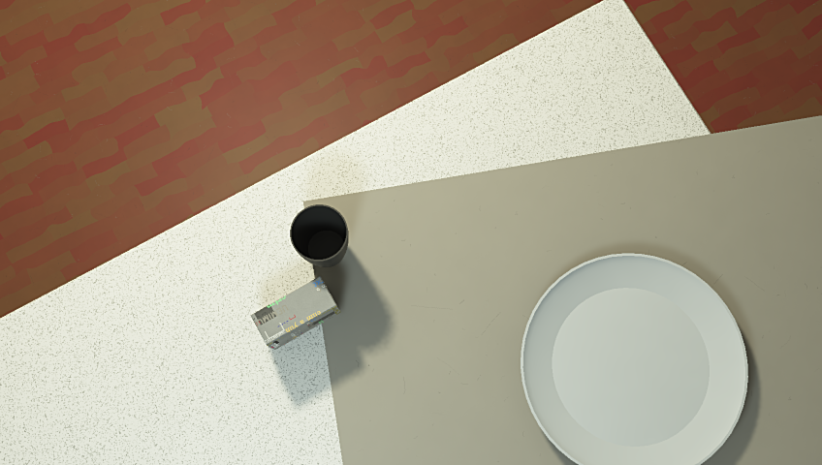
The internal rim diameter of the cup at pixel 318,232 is 0.048 m.
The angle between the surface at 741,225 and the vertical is 90°.
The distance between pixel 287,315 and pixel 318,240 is 0.093 m.
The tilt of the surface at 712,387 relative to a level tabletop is 19°.
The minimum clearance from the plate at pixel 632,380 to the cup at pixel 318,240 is 0.177 m.
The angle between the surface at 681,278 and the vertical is 63°.
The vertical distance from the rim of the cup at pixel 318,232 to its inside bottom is 0.071 m.
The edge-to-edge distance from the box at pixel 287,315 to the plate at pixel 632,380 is 0.168 m.
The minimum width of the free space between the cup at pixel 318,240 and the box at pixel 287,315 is 0.010 m.
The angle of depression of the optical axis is 78°.
